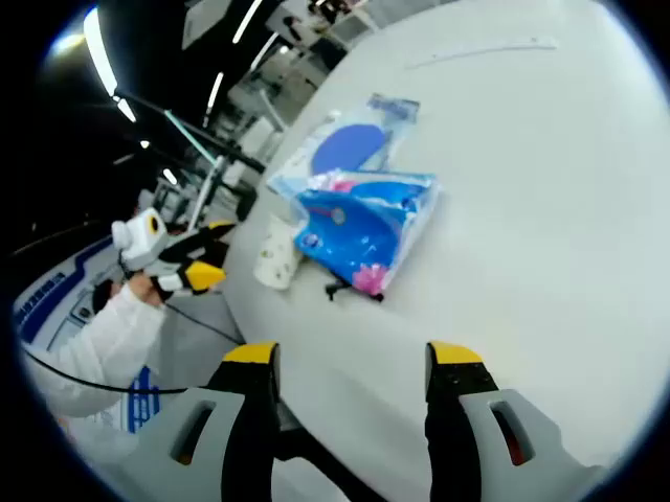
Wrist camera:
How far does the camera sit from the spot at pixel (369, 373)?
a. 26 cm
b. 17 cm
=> b. 17 cm
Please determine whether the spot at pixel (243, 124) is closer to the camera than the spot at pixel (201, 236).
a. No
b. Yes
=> a. No
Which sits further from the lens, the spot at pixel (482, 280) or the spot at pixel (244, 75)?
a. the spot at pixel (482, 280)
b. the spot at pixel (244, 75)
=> b. the spot at pixel (244, 75)
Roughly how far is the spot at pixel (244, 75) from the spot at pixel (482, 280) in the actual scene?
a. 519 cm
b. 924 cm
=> a. 519 cm
